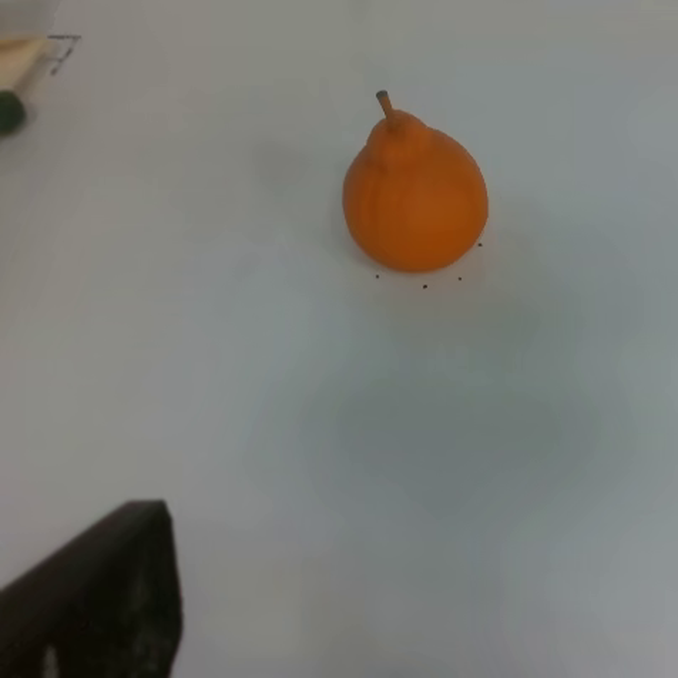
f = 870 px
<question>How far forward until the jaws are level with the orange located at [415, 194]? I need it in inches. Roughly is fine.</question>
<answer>14 in</answer>
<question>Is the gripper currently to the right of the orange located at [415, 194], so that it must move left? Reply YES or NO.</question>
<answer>YES</answer>
